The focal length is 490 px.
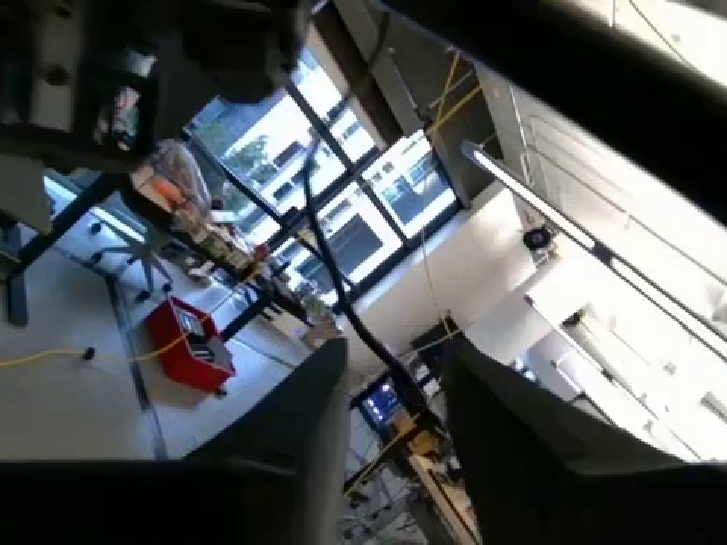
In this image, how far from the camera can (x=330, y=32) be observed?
3.563 meters

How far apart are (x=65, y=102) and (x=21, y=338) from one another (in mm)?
2441

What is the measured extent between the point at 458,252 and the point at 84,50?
5228mm

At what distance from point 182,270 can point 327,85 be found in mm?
1875

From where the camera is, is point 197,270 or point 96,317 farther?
point 197,270

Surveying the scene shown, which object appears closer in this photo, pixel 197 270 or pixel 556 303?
pixel 197 270

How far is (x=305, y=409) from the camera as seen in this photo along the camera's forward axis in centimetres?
7.0

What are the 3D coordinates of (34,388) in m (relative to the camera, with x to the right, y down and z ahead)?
(-1.352, 0.475, 1.957)

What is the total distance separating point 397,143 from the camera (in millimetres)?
4518

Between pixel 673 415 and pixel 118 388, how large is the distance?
4275 millimetres

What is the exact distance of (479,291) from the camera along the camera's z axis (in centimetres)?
529.3

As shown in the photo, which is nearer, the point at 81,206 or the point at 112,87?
the point at 112,87

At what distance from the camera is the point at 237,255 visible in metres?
2.543

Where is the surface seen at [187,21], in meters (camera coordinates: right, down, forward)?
(-0.066, -0.093, 0.179)

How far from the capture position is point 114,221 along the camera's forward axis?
134.39 inches

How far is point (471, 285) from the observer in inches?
208.38

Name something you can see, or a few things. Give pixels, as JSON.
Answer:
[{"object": "thin dark cord", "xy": [343, 295]}]

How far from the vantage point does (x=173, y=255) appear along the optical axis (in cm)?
349.6
